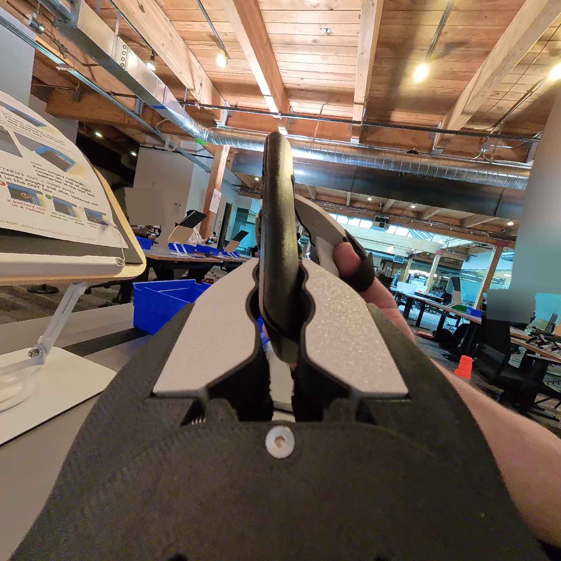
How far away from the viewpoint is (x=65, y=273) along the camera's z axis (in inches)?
10.70

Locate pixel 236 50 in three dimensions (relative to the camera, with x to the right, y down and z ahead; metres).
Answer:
(-0.582, -3.036, 3.113)

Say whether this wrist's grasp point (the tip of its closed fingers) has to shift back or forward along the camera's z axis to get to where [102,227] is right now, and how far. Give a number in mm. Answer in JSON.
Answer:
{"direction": "forward", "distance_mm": 213}

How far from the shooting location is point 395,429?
0.179 feet

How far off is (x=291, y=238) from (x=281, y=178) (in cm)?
5.4

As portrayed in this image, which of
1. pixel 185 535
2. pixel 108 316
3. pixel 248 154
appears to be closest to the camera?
pixel 185 535

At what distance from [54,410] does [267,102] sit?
165.00 inches

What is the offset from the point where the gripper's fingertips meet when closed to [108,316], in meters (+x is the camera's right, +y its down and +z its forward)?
(-0.411, 0.095, 0.419)

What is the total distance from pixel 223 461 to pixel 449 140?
4.45 meters

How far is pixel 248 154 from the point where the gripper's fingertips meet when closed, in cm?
531.8

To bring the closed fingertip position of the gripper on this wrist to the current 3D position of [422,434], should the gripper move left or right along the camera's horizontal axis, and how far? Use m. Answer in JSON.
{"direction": "right", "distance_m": 0.032}

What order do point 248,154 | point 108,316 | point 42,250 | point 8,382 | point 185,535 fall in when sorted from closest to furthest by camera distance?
point 185,535 → point 42,250 → point 8,382 → point 108,316 → point 248,154

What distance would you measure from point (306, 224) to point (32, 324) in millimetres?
576

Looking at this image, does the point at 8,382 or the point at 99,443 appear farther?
the point at 8,382

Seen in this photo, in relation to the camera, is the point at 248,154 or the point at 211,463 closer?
the point at 211,463

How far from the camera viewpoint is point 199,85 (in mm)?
3619

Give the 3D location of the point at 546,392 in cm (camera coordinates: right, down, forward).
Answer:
(217.9, 91.6, 193.0)

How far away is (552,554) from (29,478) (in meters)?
0.49

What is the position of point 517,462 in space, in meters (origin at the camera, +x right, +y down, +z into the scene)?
(0.224, 0.172, 0.222)

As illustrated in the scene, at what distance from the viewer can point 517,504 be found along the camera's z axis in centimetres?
21.6

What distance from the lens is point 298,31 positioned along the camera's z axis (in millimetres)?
2637

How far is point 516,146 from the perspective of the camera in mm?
3334

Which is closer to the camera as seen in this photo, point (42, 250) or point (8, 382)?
point (42, 250)

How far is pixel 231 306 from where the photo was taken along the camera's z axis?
91 mm

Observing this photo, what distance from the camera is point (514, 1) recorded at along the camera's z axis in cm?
191.6

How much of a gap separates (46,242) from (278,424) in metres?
0.35

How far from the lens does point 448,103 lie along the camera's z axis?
3.12 m
